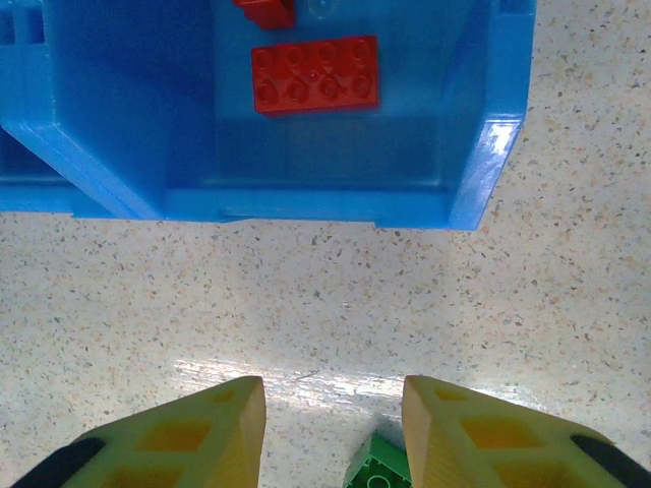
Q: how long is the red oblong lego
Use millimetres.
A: approx. 63 mm
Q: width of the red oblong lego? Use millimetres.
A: approx. 33 mm
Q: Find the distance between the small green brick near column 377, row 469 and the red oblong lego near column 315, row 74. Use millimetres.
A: approx. 218 mm
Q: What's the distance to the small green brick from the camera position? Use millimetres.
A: approx. 227 mm
